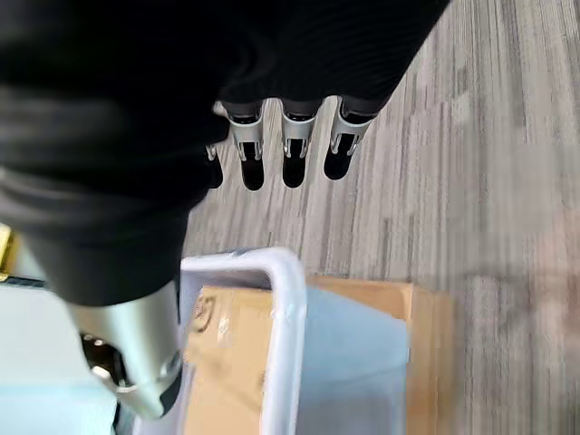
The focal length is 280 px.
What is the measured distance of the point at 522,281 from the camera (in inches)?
17.54

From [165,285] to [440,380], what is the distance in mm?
541

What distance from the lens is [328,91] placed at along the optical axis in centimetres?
8.2

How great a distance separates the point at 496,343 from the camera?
1.508 feet

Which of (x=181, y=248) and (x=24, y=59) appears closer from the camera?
(x=24, y=59)

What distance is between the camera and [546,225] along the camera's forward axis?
433 millimetres

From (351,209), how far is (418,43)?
66.5 centimetres

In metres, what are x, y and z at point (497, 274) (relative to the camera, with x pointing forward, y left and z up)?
(0.468, -0.361, -0.070)

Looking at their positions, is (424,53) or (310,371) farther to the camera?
(424,53)

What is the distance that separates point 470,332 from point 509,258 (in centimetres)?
13.7

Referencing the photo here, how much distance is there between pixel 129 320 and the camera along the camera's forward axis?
6.1cm

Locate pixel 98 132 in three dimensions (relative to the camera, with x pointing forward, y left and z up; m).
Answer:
(0.041, 0.025, 0.014)

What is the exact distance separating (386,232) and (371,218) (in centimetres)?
5.3

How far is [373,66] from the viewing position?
0.072 meters

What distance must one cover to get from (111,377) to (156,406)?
1.7 cm

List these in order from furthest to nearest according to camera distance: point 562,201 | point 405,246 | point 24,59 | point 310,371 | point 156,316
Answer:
point 405,246
point 562,201
point 310,371
point 156,316
point 24,59

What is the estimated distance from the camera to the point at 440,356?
46.4 centimetres

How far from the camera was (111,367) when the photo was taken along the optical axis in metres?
0.066

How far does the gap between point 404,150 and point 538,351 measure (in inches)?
16.69

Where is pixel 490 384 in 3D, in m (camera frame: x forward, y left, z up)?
(0.456, -0.342, -0.244)

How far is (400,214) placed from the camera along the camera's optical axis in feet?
2.004

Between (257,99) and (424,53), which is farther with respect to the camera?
(424,53)

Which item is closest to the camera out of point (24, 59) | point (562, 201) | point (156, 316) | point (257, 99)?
point (24, 59)
